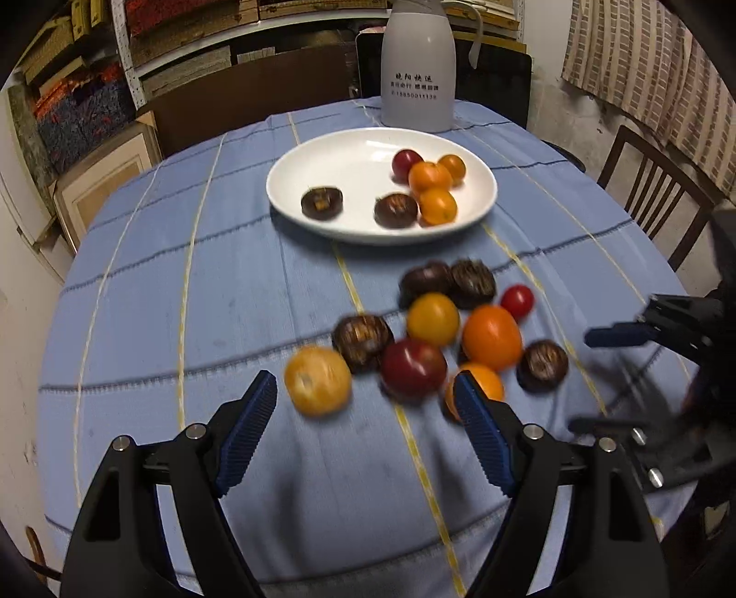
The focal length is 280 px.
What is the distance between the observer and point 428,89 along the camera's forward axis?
363 millimetres

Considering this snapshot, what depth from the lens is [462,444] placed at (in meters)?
0.155

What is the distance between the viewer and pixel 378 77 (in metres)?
0.928

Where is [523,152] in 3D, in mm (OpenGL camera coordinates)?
(276, 261, -384)

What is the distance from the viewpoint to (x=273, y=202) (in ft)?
0.813

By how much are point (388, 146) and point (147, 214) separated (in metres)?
0.394

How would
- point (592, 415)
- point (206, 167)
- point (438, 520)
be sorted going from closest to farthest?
point (438, 520) < point (592, 415) < point (206, 167)

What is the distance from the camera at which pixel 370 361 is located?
0.586 feet

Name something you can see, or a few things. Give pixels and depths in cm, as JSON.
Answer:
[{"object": "blue tablecloth", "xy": [230, 276], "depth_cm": 24.8}, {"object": "white thermos", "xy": [417, 65], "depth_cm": 33.2}, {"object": "pale yellow fruit", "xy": [318, 388], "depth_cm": 15.4}, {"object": "red apple", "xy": [413, 368], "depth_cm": 15.4}]

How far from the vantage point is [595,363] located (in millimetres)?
175

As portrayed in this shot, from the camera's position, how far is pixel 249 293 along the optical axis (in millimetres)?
234

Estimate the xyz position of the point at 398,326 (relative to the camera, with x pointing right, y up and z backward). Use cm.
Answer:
(2.5, -1.8, -20.9)

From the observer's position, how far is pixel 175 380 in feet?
0.614

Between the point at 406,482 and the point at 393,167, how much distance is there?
30.9 cm

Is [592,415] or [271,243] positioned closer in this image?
[592,415]

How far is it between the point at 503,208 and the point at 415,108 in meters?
0.255

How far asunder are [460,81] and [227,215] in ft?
4.904

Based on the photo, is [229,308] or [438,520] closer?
[438,520]
